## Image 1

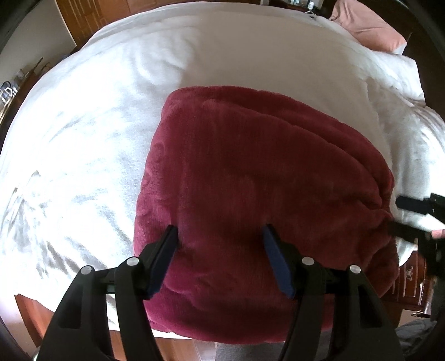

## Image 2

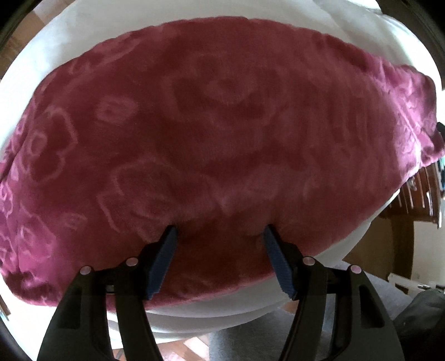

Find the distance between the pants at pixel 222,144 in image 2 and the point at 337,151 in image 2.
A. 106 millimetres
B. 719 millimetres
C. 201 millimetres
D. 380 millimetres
A
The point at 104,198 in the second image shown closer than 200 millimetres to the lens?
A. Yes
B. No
A
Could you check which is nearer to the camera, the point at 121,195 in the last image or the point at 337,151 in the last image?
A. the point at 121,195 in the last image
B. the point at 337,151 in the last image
A
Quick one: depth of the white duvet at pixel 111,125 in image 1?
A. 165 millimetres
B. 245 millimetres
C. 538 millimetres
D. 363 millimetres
B
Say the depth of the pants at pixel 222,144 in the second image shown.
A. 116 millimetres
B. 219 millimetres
A
